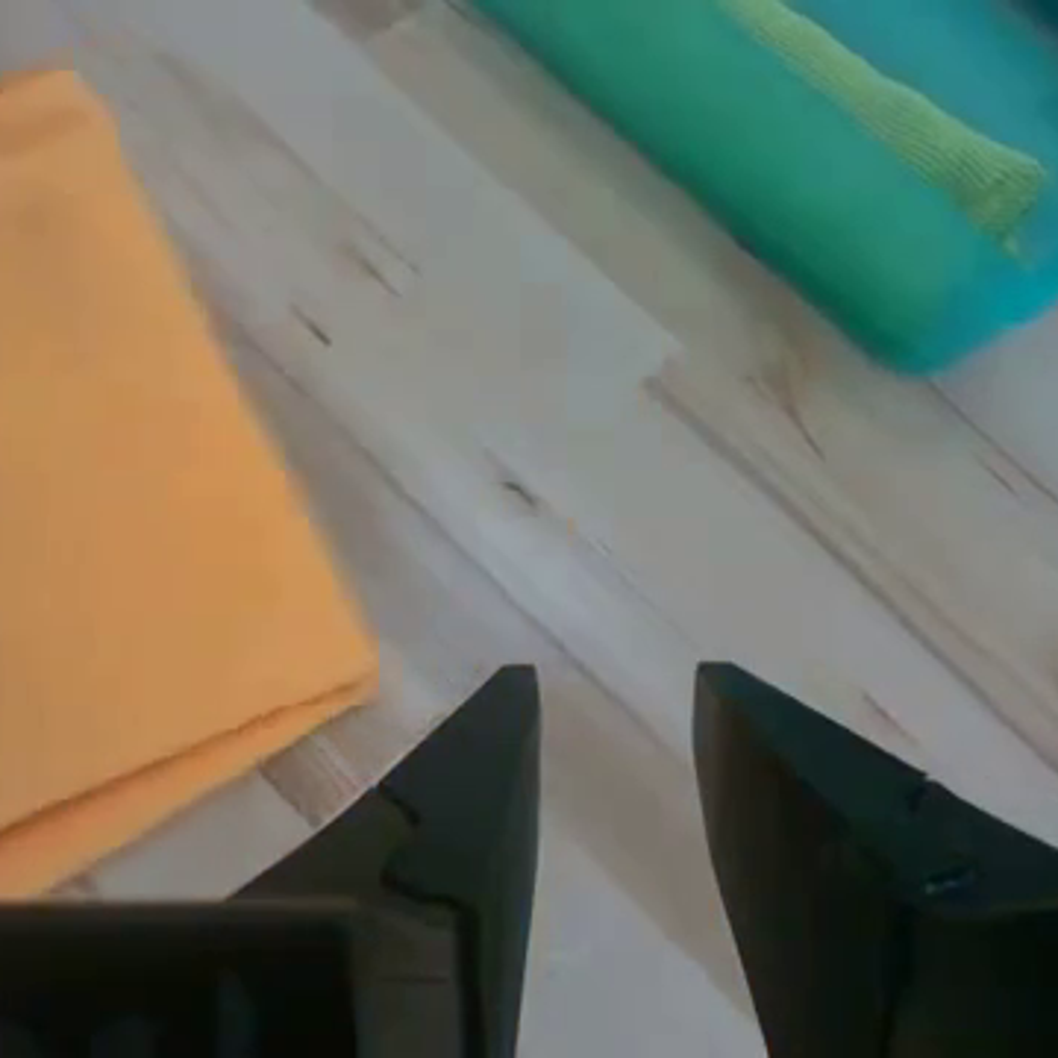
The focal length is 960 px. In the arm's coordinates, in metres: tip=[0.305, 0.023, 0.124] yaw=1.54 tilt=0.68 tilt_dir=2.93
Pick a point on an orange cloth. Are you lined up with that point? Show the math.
Orange cloth: at (60, 633)
Where the gripper would land if lowered vertically: (478, 774)
Offset right in the image ≈ -0.107 m
Offset up in the image ≈ 0.033 m
Image right, in the arm's axes = (cos(yaw), sin(yaw)) = (cos(1.54), sin(1.54)) = (0.031, 1.000)
Image up, in the arm's axes = (-sin(yaw), cos(yaw)) = (-1.000, 0.031)
Move = offset right * image right + offset up * image up = -0.107 * (0.031, 1.000) + 0.033 * (-1.000, 0.031) = (-0.036, -0.106) m
Goal = tip + move = (0.305, 0.023) + (-0.036, -0.106) = (0.269, -0.083) m
Length of the move = sqrt((-0.036)^2 + (-0.106)^2) = 0.112 m
Lined up (within 0.02 m)? 0.112 >= 0.02, so no
